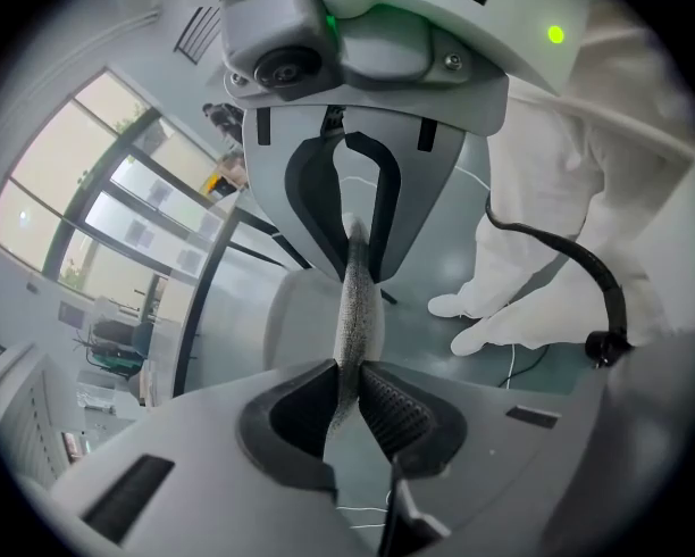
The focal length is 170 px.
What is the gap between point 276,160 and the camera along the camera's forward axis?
2.23 inches

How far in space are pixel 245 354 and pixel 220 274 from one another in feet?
4.176

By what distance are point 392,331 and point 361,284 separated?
839 mm

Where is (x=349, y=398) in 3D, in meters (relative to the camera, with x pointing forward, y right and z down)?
(0.098, 0.001, 0.078)

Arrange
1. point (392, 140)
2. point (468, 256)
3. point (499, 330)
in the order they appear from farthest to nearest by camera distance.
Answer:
point (468, 256)
point (499, 330)
point (392, 140)

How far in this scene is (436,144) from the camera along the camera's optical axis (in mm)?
47

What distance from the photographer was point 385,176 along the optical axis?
62 mm

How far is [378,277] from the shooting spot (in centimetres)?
9.7

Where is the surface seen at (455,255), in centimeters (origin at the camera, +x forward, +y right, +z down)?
(85.8, 60.4, -12.9)

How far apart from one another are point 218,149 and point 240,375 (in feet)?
14.466

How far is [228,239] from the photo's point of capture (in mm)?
524

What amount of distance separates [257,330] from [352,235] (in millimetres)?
1543

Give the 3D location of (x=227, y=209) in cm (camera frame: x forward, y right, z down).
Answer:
(52.9, -44.1, -25.3)

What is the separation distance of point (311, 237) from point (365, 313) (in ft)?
0.187

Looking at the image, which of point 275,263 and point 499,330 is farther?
point 275,263

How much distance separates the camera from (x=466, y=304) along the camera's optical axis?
63.7 centimetres

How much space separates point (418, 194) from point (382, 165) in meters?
0.019

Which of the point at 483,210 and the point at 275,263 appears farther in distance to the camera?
the point at 275,263

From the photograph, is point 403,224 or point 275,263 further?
point 275,263

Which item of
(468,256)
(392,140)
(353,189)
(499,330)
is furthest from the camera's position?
(353,189)

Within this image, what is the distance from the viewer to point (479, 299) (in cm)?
52.7

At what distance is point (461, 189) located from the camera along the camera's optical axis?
0.976m

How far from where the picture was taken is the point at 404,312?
2.868 feet
